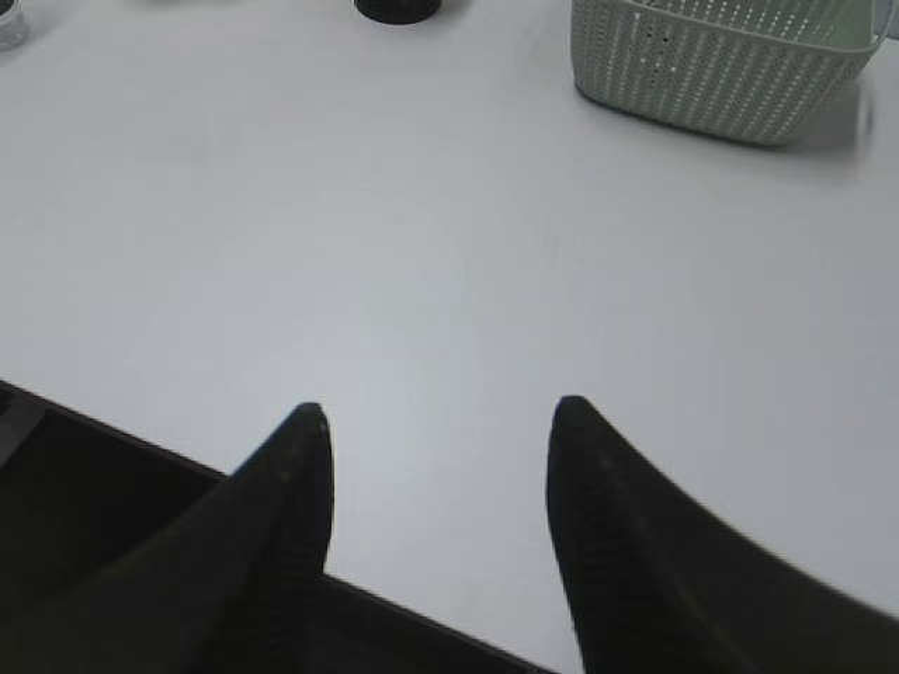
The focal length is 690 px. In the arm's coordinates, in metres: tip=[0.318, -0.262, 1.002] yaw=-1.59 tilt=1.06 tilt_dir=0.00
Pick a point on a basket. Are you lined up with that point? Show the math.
Basket: at (731, 63)
Where the gripper would land if lowered straight down: (451, 668)
Gap right in the image ≈ 0.180 m
Gap up in the image ≈ 0.327 m
Image right, in the arm's axes = (cos(yaw), sin(yaw)) = (cos(-1.59), sin(-1.59)) = (-0.019, -1.000)
Image up, in the arm's axes = (-sin(yaw), cos(yaw)) = (1.000, -0.019)
Move = gap right · image right + gap up · image up = 0.180 · (-0.019, -1.000) + 0.327 · (1.000, -0.019) = (0.324, -0.186) m
Target = tip + move = (0.318, -0.262) + (0.324, -0.186) = (0.642, -0.448) m
Length of the move = √(0.324² + (-0.186)²) = 0.374 m
Lined up (within 0.02 m)? 0.374 ≥ 0.02, so no
